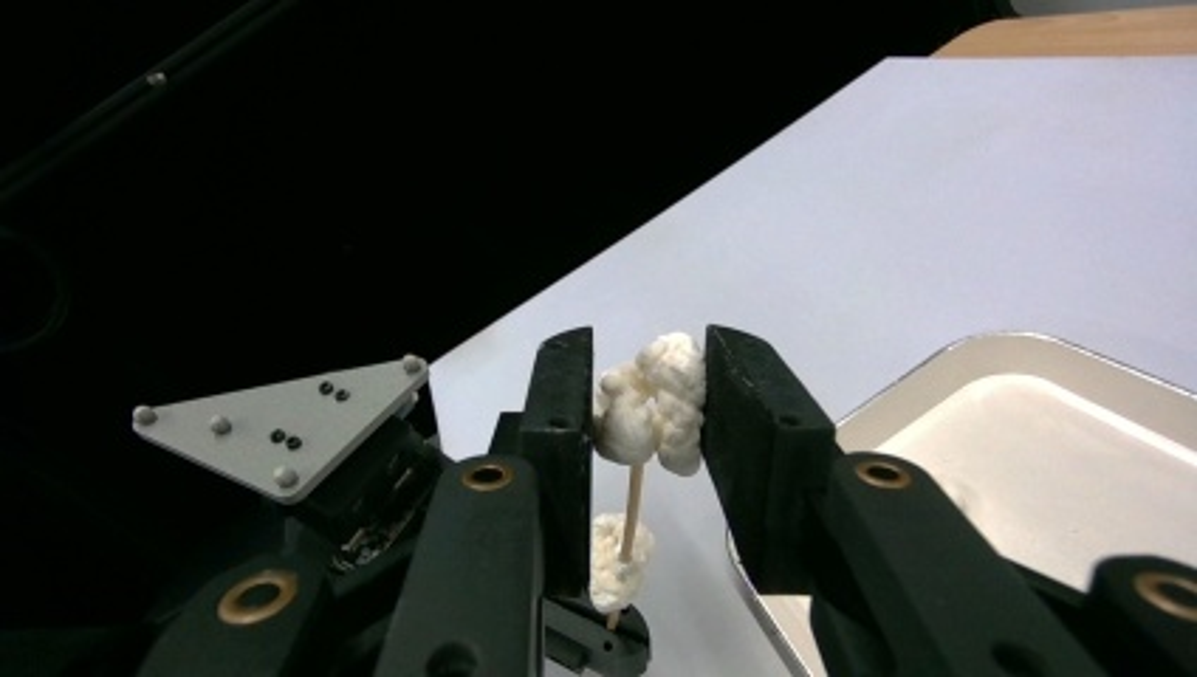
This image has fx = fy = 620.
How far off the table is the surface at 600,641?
5.2 cm.
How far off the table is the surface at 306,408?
14.9 cm.
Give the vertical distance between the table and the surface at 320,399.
14.8 cm.
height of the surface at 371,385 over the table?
14.2 cm.
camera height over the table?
21.6 cm.
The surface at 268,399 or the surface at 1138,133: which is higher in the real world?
The surface at 268,399.
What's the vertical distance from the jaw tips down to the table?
15.2 cm.
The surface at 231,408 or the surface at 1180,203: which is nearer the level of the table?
The surface at 1180,203.
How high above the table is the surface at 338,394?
14.6 cm.
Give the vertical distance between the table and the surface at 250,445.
15.2 cm.
